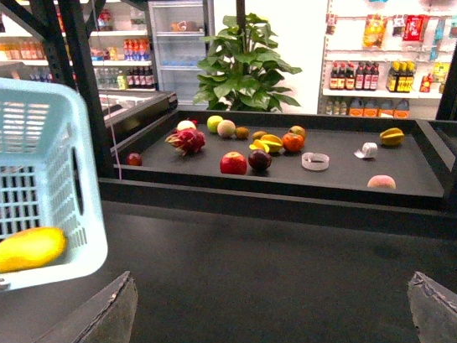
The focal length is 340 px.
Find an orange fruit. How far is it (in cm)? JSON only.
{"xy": [293, 140], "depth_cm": 133.3}
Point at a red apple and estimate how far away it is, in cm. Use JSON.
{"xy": [233, 162], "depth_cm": 114.9}
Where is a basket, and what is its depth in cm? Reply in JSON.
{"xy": [45, 108], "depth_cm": 45.1}
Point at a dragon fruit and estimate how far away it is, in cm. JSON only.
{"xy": [184, 140], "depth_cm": 131.1}
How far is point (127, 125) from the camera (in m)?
1.340
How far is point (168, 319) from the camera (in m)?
0.640
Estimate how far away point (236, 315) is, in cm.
64.5
